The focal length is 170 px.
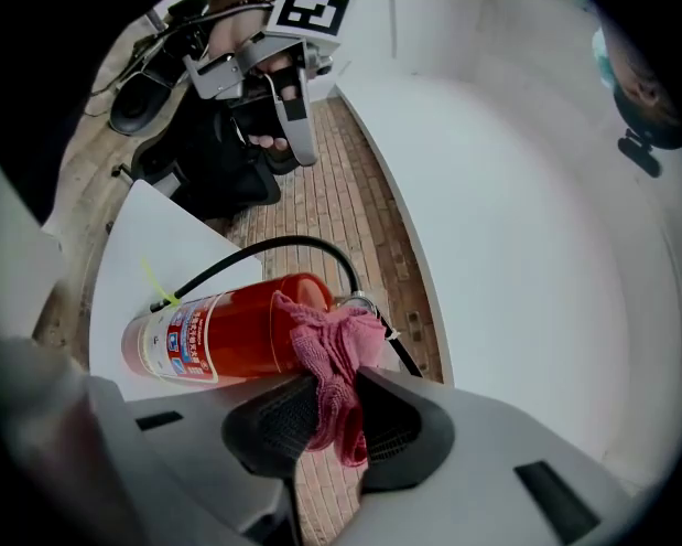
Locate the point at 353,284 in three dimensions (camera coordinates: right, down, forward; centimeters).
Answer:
(1.4, 1.2, 18.5)

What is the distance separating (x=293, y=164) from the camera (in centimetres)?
49.0

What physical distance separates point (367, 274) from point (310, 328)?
23.90 inches

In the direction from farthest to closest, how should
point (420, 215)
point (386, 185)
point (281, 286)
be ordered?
point (386, 185) → point (420, 215) → point (281, 286)

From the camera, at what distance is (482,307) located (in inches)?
17.32

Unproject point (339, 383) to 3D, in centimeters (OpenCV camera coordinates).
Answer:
(-0.1, 6.4, 8.5)

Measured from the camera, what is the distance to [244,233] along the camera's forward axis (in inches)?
34.72

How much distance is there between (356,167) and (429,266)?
2.470 ft

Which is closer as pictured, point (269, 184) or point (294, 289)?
point (294, 289)

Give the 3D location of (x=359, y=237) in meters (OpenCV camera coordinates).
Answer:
(0.085, -0.161, 0.752)

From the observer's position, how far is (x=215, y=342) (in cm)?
12.2

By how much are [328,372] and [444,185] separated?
0.805 m

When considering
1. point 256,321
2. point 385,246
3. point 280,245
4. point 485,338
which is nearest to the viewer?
point 256,321

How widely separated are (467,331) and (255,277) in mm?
845

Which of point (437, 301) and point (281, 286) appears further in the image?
point (437, 301)

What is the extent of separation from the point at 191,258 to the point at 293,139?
0.449m

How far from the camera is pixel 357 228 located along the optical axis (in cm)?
76.8

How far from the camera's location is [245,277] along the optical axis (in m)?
0.632

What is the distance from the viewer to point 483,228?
1.702 feet

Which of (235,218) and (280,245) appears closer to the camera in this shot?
(280,245)

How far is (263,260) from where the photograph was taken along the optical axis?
793 mm

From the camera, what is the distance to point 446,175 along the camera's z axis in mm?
618

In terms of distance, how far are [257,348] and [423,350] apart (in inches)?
24.66
